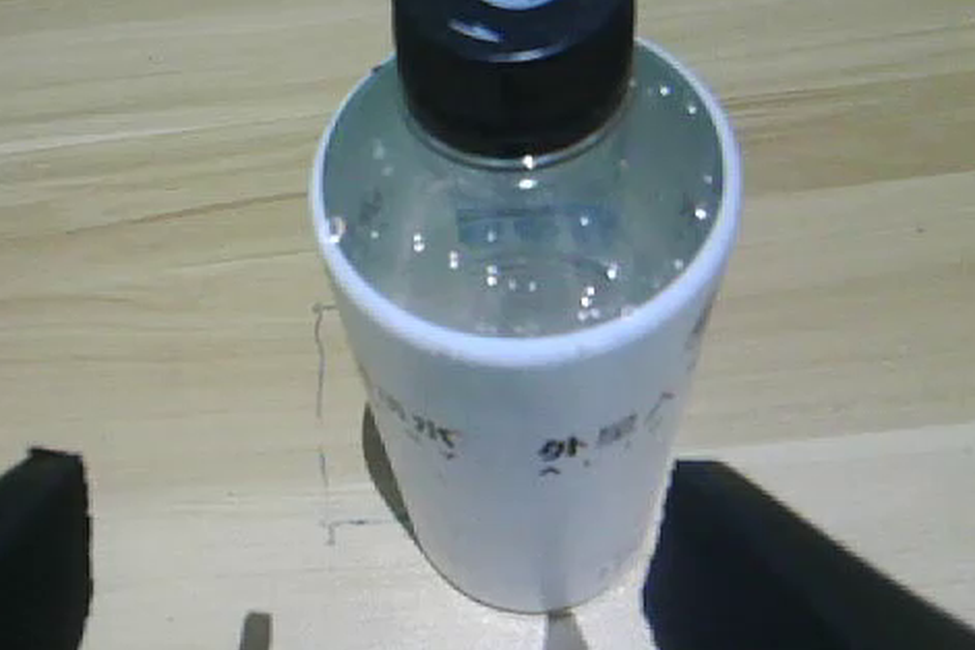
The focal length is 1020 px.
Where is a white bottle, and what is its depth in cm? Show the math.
Position in the image: (526, 365)
Edge pixels: (311, 194), (710, 304)
Span in pixels = sqrt((710 - 311)^2 + (304 - 194)^2) = 414 px
Physical span ≈ 6.1 cm
Depth = focal length * physical span / span in pixels = 1020 * 6.1 / 414 = 15.0 cm
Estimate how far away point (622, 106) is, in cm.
13.1
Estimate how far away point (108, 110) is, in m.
0.383
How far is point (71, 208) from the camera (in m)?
0.361
